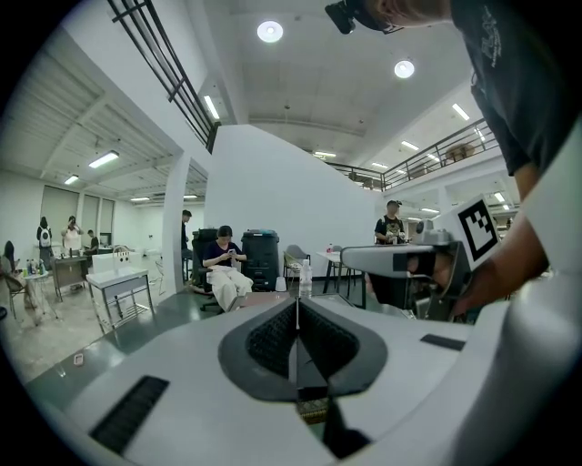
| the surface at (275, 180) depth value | 2.82 metres |
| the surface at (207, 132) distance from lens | 2.55 metres |
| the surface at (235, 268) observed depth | 1.59 metres |
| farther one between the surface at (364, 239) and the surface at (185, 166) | The surface at (364, 239) |
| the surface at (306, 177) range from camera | 2.93 metres |
